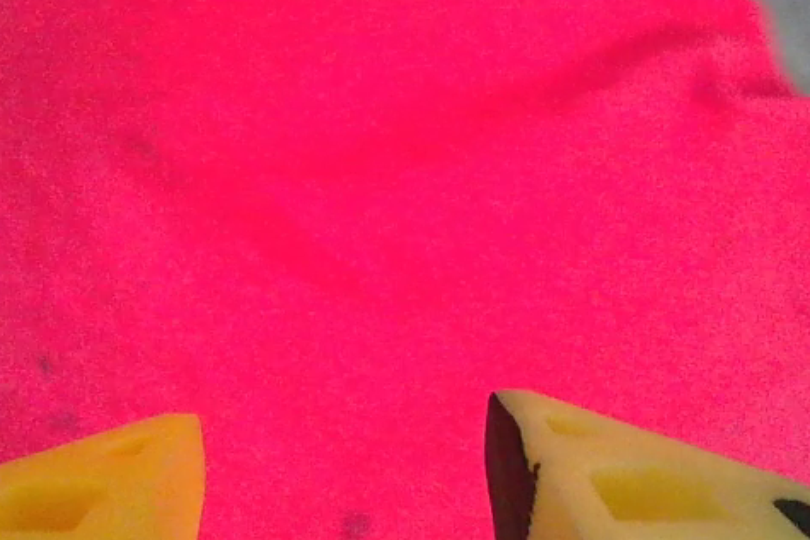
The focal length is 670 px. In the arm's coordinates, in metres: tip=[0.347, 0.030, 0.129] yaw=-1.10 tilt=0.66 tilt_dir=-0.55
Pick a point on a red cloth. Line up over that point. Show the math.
Red cloth: at (336, 109)
Going straight down, the gripper lands at: (121, 264)
Gap right in the image ≈ 0.071 m
Gap up in the image ≈ 0.042 m
Image right, in the arm's axes = (cos(yaw), sin(yaw)) = (cos(-1.10), sin(-1.10)) = (0.454, -0.891)
Image up, in the arm's axes = (-sin(yaw), cos(yaw)) = (0.891, 0.454)
Move = gap right * image right + gap up * image up = 0.071 * (0.454, -0.891) + 0.042 * (0.891, 0.454) = (0.070, -0.044) m
New position = tip + move = (0.347, 0.030) + (0.070, -0.044) = (0.417, -0.014) m
Distance to move = sqrt(0.070^2 + (-0.044)^2) = 0.083 m
Already lined up (within 0.02 m)? 0.083 >= 0.02, so no
